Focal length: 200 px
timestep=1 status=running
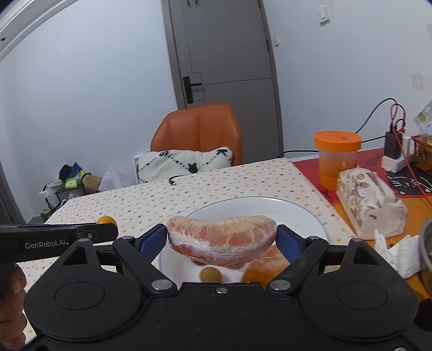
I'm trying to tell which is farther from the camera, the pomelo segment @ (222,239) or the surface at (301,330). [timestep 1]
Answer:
pomelo segment @ (222,239)
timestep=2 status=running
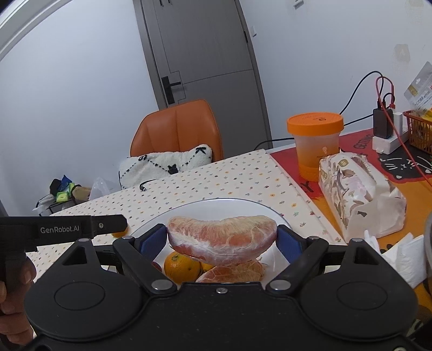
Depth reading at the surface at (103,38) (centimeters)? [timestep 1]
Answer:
124.8
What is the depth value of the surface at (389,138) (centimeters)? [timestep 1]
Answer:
37.1
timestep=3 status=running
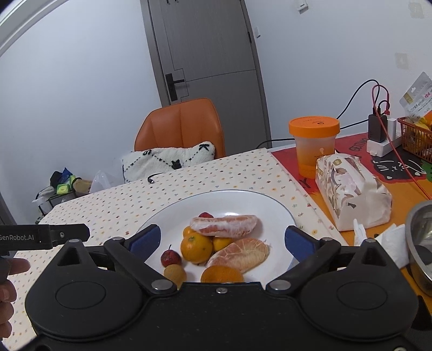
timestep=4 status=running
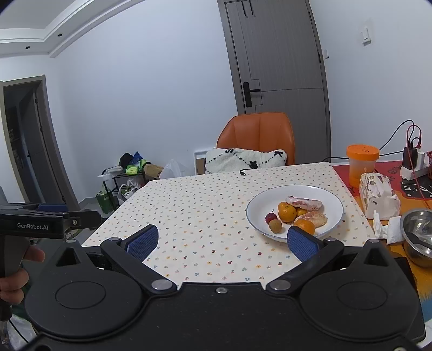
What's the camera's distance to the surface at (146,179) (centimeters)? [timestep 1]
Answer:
89.0
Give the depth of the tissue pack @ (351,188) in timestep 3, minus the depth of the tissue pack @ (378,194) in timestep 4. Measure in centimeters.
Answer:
-11.6
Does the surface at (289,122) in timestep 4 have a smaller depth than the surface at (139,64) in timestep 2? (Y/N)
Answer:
Y
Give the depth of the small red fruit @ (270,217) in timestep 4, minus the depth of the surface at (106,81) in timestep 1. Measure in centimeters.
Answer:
-101.6
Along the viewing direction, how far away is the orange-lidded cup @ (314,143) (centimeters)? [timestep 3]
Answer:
32.8
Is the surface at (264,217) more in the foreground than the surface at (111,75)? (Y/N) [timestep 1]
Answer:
Y
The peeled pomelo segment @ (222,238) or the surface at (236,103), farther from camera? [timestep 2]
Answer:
surface at (236,103)
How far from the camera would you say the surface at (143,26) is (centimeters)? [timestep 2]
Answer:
122.1
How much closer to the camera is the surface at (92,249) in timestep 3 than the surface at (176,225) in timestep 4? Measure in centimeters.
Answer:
40.4
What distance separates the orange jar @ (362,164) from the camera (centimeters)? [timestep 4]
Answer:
44.3
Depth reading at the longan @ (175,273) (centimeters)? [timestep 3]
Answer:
19.7
